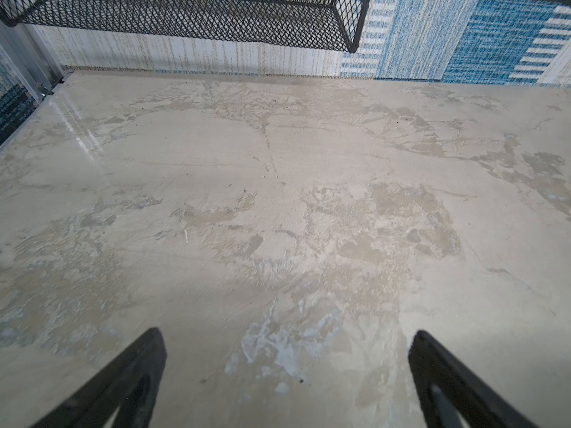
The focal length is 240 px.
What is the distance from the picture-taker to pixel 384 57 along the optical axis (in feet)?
1.270

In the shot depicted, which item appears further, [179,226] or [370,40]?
[370,40]

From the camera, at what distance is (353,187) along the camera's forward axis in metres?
0.240

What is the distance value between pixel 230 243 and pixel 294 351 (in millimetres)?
89

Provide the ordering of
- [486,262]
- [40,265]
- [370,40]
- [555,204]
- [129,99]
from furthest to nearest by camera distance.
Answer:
1. [370,40]
2. [129,99]
3. [555,204]
4. [486,262]
5. [40,265]

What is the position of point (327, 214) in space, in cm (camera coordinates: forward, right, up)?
(21.9, 3.8, 0.0)

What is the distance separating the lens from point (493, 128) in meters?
0.322

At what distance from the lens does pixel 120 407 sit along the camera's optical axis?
79 mm

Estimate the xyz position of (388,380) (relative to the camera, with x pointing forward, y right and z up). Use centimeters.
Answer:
(14.9, 6.4, -9.6)

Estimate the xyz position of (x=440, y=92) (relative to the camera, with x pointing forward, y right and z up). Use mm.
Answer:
(373, 251, 185)

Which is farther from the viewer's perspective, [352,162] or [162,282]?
[352,162]

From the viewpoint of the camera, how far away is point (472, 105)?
0.356 metres

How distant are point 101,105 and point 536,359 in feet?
1.528

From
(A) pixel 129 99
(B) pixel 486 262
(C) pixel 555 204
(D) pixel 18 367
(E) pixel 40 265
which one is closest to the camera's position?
(D) pixel 18 367

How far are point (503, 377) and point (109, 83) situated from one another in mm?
484

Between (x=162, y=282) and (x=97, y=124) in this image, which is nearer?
(x=162, y=282)

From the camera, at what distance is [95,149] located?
9.81 inches

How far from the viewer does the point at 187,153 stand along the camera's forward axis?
0.834 feet

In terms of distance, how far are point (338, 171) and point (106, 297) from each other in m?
0.218

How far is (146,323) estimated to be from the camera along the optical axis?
0.160 meters

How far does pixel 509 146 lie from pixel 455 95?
0.406 feet

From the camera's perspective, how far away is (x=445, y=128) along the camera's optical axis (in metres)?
0.314

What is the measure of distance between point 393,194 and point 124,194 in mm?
252
